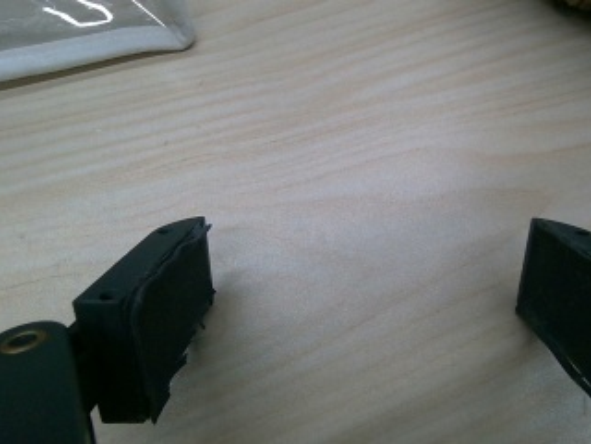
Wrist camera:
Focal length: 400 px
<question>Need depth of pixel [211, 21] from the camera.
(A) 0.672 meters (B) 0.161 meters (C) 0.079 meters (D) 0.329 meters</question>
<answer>(B)</answer>
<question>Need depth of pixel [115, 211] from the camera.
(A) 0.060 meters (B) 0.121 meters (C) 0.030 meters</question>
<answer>(B)</answer>
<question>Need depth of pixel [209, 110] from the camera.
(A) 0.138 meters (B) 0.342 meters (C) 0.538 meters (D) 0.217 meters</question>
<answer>(A)</answer>
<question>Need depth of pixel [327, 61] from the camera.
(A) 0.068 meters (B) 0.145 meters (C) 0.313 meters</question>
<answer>(B)</answer>
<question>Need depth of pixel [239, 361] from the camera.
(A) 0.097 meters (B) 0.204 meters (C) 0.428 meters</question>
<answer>(A)</answer>
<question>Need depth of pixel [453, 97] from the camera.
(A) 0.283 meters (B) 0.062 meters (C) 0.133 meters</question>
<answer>(C)</answer>
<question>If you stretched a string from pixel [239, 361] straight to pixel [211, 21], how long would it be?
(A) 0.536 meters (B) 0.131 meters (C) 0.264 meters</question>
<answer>(B)</answer>
